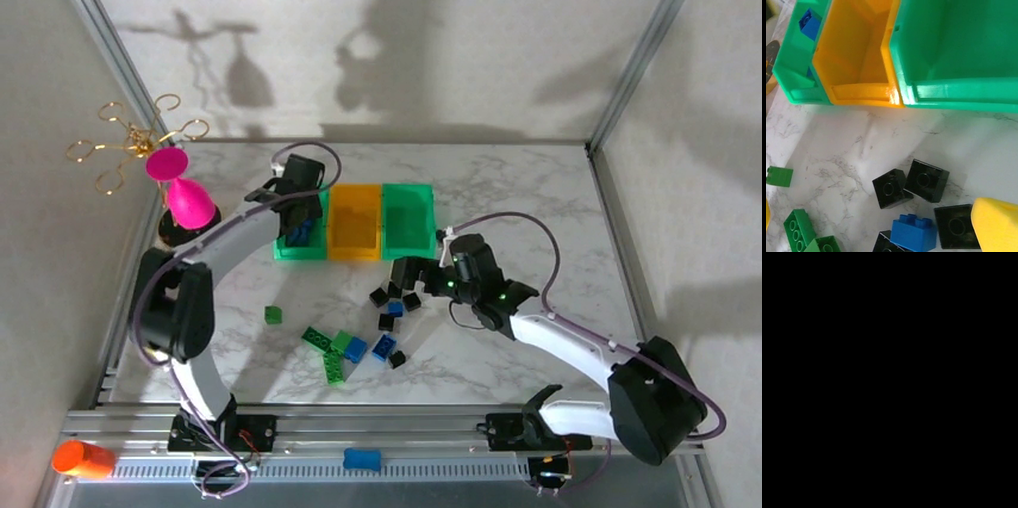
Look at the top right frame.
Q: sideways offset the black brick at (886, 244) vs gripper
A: 0.6 inches right
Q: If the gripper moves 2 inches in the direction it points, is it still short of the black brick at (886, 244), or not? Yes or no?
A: yes
